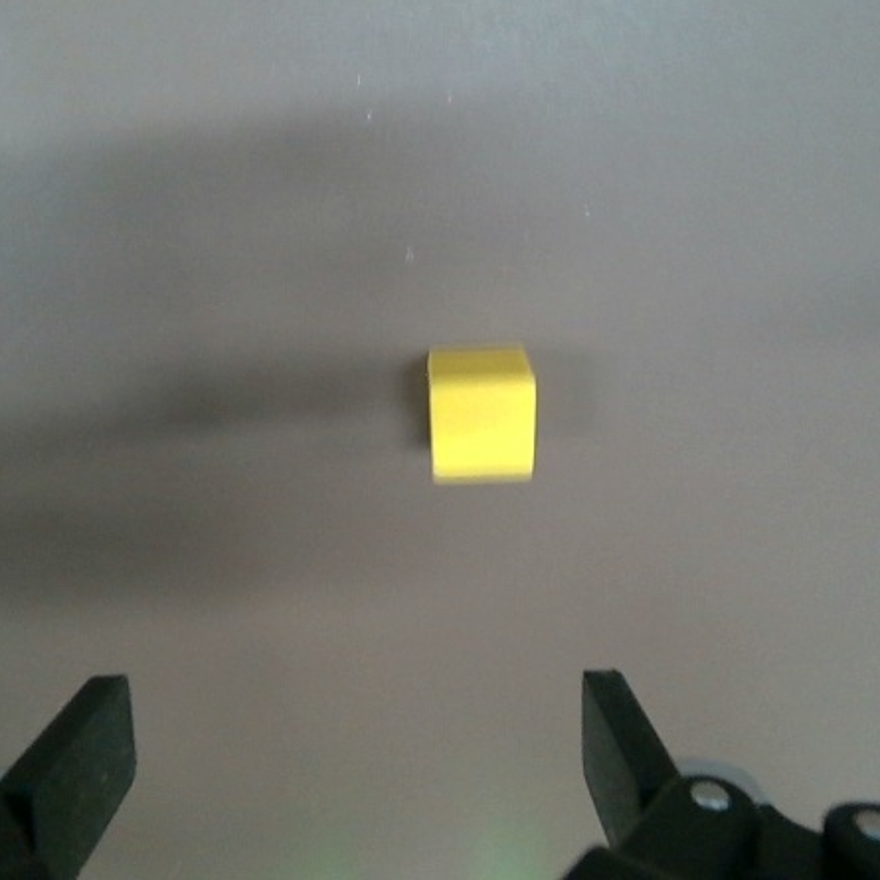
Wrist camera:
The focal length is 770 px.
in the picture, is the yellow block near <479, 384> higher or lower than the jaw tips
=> higher
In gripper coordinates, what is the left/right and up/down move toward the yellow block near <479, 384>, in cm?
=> 4.7 to the right and 4.7 up
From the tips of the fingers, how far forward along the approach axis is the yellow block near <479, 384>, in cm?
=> 20.9
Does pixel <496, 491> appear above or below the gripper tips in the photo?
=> above
